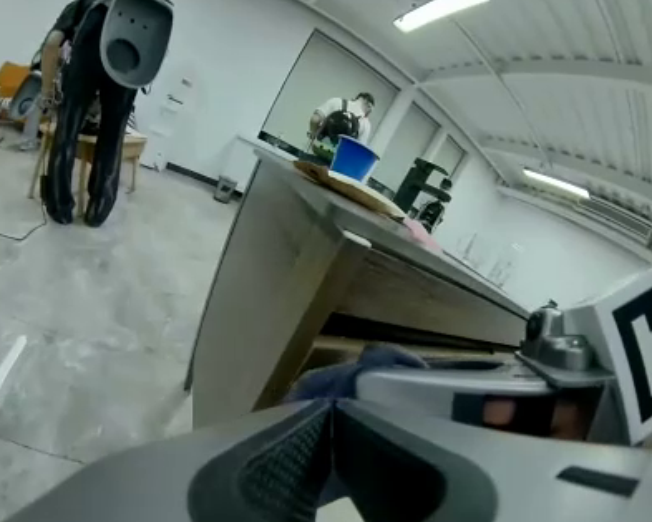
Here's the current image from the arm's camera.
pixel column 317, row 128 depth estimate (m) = 1.99
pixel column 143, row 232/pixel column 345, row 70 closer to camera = pixel column 143, row 232
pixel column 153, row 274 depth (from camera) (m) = 1.13
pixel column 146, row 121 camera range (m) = 2.48
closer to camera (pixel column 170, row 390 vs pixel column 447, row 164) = pixel column 170, row 390
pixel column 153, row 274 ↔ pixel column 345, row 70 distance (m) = 3.70
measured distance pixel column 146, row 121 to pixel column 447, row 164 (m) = 4.74
